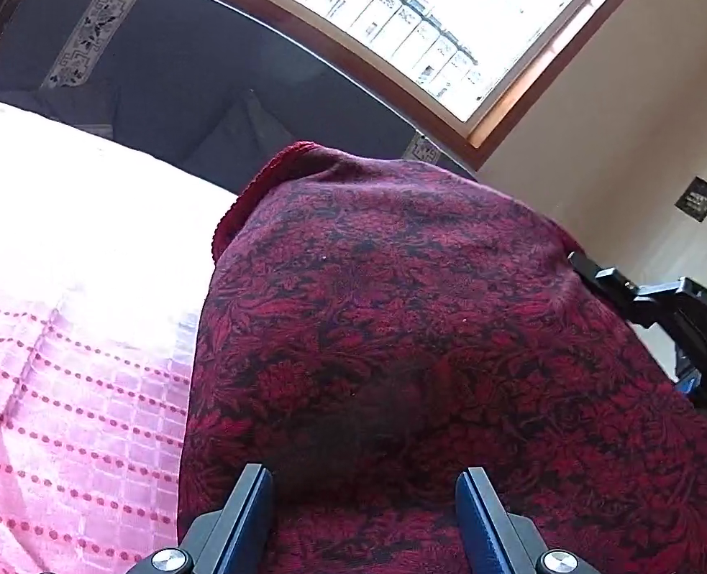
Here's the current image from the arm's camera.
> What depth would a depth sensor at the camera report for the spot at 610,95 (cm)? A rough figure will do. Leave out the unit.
153
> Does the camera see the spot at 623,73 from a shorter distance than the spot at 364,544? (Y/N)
N
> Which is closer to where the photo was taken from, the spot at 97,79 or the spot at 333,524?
spot at 333,524
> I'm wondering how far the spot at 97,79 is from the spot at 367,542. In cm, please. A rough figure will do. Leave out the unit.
121
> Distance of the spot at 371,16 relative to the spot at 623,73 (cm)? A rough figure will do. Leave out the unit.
107
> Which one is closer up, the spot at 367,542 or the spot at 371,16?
spot at 367,542
